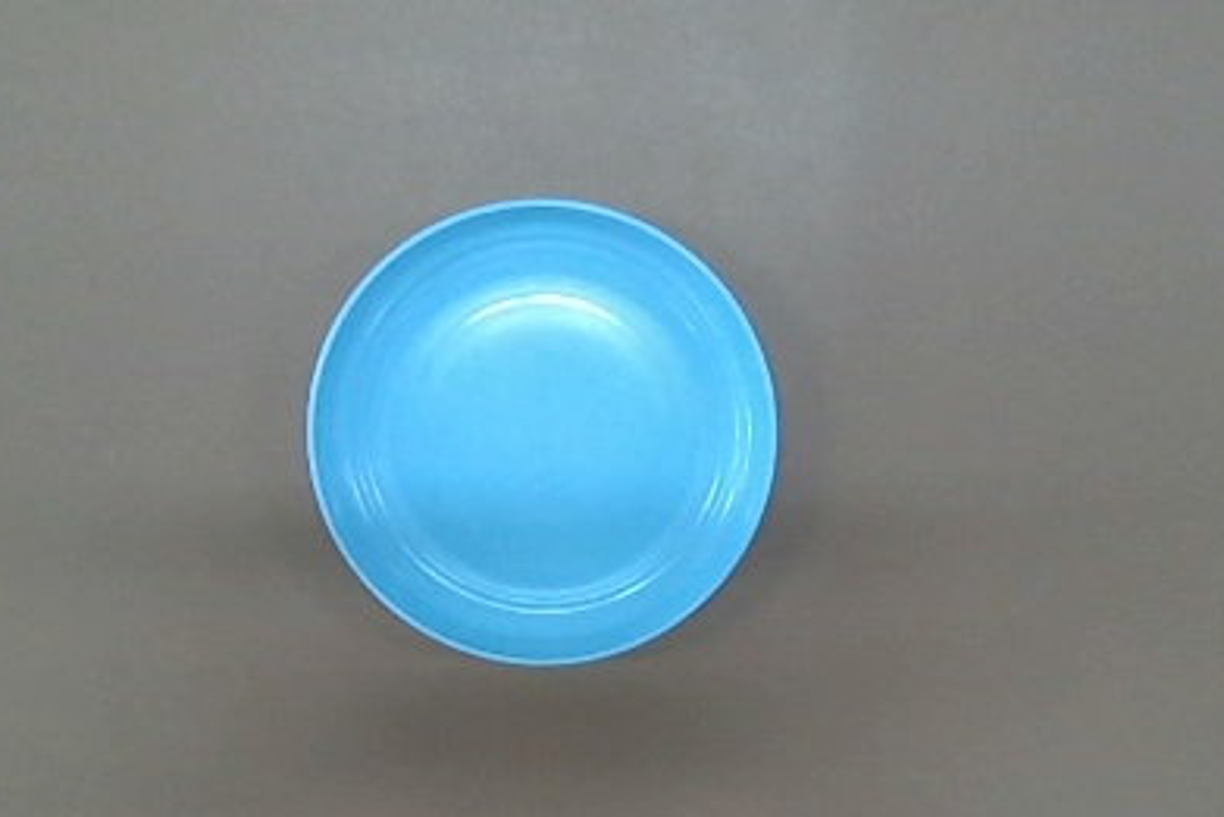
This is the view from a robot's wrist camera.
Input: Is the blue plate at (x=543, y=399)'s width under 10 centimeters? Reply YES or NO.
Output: NO
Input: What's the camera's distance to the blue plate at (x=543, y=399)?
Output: approx. 52.6 centimeters
